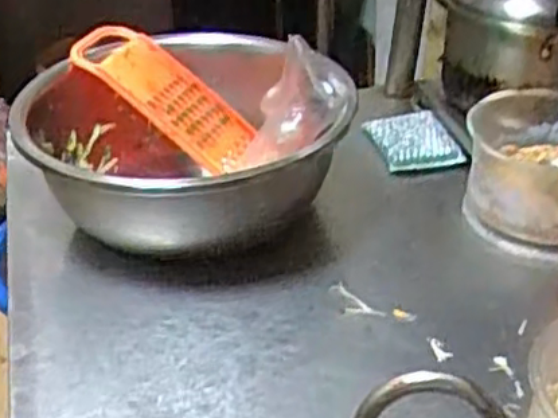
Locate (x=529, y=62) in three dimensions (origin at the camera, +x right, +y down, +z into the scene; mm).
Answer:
(275, -161, 950)

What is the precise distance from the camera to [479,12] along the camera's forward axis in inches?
37.21

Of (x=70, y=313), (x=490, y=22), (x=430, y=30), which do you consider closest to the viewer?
(x=70, y=313)

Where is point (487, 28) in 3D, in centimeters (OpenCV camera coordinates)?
(23.1, -20.0, 95.7)

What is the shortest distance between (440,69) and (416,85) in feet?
0.232

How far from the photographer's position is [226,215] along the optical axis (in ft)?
2.497

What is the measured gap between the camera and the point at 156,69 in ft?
3.236

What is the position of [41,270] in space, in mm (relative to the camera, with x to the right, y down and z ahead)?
(-232, 60, 831)

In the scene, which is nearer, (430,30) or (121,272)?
(121,272)

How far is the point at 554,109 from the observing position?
2.981 feet

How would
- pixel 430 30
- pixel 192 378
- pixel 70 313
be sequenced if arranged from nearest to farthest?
1. pixel 192 378
2. pixel 70 313
3. pixel 430 30

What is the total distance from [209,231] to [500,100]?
34.9 centimetres

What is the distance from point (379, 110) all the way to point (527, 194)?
0.328 metres

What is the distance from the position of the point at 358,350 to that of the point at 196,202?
0.609 feet

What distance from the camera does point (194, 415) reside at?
649 millimetres

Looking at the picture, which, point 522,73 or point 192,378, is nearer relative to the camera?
point 192,378

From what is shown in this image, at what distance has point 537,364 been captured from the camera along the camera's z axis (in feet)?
1.864

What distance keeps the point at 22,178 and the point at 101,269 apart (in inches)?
7.20

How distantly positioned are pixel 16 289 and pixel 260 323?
23.7 cm

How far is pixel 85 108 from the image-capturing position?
973 millimetres

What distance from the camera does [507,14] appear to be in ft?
3.104

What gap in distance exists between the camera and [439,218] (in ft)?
3.127

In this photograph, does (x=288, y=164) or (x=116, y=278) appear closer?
(x=288, y=164)
